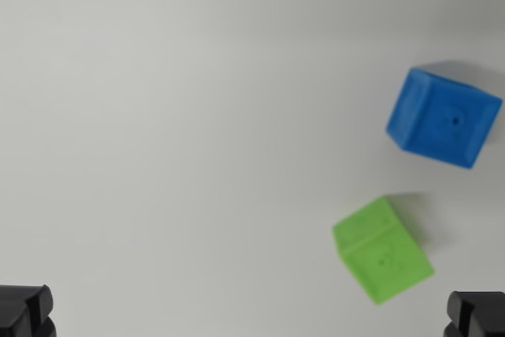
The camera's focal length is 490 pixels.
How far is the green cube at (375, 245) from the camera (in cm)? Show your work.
Physical span ≈ 7.3 cm
Endpoints: (354, 213), (404, 289)
Span in pixels = √((404 - 354)² + (289 - 213)²) = 91 px
Depth = focal length · physical span / span in pixels = 490 · 7.3 / 91 = 39.3 cm
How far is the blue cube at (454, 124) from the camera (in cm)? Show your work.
Physical span ≈ 7.1 cm
Endpoints: (397, 102), (486, 137)
Span in pixels = √((486 - 397)² + (137 - 102)²) = 96 px
Depth = focal length · physical span / span in pixels = 490 · 7.1 / 96 = 36.2 cm
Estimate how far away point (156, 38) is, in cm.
39.3
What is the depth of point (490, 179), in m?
0.42
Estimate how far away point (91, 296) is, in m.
0.47
